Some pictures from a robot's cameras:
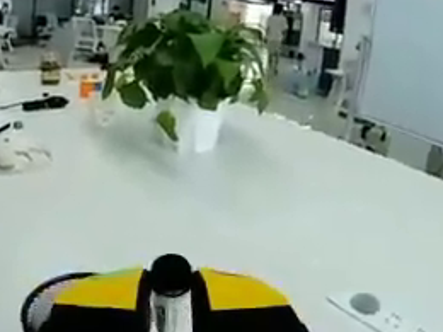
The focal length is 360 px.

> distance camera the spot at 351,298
416 mm.
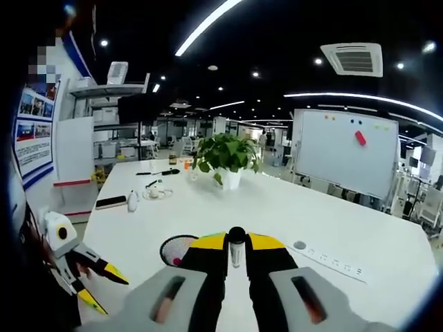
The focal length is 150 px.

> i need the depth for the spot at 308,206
635 mm.
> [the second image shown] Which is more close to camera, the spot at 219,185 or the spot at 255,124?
The spot at 219,185.
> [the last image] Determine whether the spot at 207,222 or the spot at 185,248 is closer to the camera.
The spot at 185,248.
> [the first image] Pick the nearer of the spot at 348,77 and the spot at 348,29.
The spot at 348,77.
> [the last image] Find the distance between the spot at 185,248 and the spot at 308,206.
607 mm.
